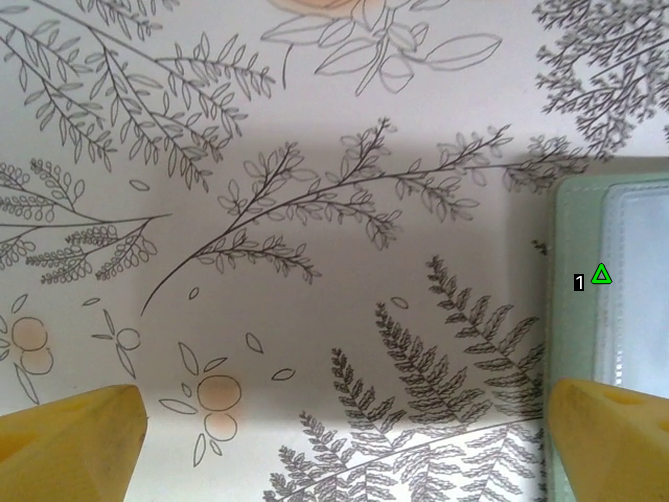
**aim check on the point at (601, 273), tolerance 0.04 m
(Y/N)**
N

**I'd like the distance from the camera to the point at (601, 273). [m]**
0.111

